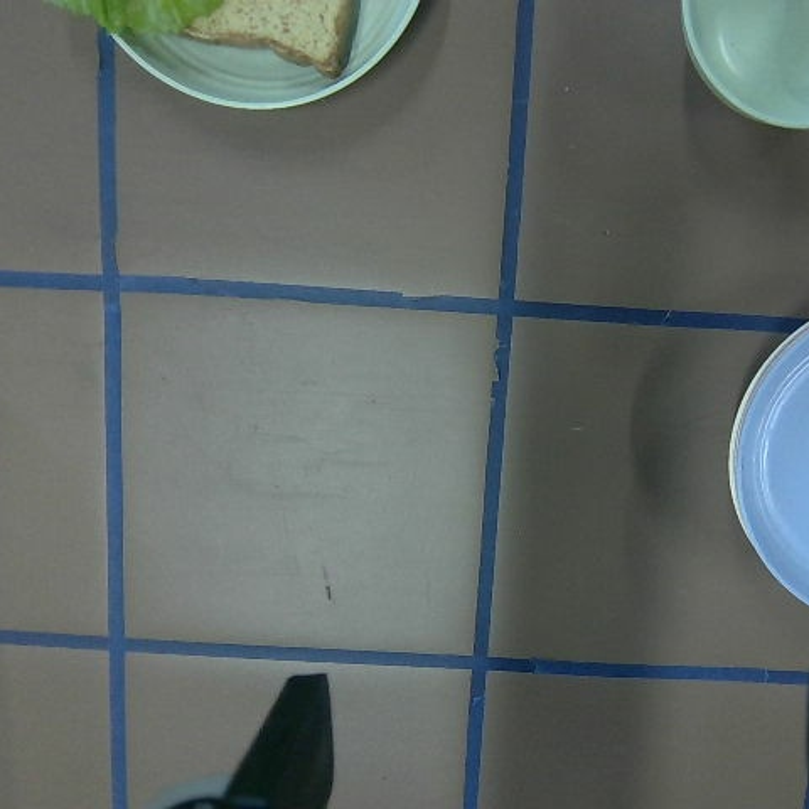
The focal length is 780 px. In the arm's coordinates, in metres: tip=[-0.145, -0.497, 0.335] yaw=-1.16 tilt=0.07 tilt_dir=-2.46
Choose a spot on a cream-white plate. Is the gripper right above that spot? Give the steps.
Cream-white plate: pixel (219, 75)
Spot straight below the gripper: (512, 402)
Gap right in the image ≈ -0.168 m
Gap up in the image ≈ 0.198 m
Image right, in the arm's axes = (cos(yaw), sin(yaw)) = (cos(-1.16), sin(-1.16)) = (0.399, -0.917)
Image up, in the arm's axes = (-sin(yaw), cos(yaw)) = (0.917, 0.399)
Move = gap right · image right + gap up · image up = -0.168 · (0.399, -0.917) + 0.198 · (0.917, 0.399) = (0.115, 0.233) m
Target = tip + move = (-0.145, -0.497) + (0.115, 0.233) = (-0.030, -0.264) m
Length of the move = √(0.115² + 0.233²) = 0.260 m
Lined up (within 0.02 m)? 0.260 ≥ 0.02, so no
